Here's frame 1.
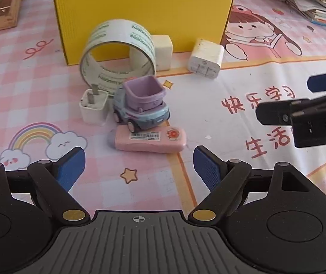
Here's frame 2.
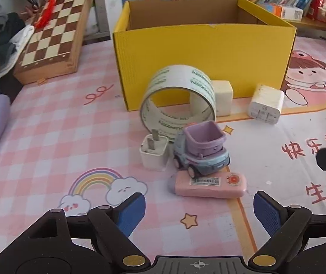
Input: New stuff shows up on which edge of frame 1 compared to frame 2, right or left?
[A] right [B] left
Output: A
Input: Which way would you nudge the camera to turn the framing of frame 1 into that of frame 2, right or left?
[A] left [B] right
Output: A
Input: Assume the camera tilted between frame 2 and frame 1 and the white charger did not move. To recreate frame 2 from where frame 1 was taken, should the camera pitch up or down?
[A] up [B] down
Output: A
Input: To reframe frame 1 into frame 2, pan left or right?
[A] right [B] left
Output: B
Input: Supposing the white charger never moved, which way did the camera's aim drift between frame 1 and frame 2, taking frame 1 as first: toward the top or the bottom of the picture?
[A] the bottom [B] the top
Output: B
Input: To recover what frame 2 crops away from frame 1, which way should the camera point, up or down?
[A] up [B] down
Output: B
